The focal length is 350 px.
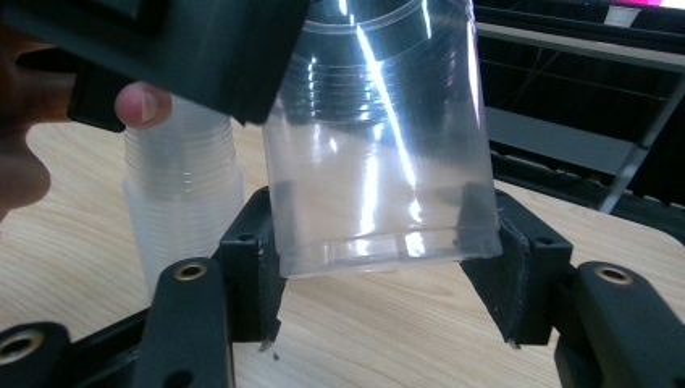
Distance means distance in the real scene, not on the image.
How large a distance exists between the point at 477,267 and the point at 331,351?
0.560 feet

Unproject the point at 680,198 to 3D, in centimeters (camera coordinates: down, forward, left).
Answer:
(2.4, 180.8, -175.5)

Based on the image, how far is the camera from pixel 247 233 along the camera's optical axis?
7.4cm

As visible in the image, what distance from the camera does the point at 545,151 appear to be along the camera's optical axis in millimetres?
1570

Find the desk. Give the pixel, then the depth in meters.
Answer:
(73, 243), 0.290 meters

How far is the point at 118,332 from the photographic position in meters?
0.06

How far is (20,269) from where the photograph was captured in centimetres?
26.0

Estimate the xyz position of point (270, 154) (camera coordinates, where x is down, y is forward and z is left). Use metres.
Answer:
(-0.009, 0.078, 0.016)

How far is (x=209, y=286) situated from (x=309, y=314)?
208 millimetres

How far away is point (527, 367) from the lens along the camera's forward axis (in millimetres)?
241

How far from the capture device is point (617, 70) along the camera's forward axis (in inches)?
62.19

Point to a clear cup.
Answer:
(380, 162)

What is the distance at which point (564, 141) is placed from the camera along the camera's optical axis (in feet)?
4.98

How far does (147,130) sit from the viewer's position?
0.18 m

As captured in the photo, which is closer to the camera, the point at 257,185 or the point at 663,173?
the point at 257,185

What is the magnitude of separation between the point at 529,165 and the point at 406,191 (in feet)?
7.22

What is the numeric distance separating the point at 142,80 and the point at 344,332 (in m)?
0.23

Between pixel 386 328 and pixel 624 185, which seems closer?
pixel 386 328

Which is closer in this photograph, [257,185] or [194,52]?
[194,52]
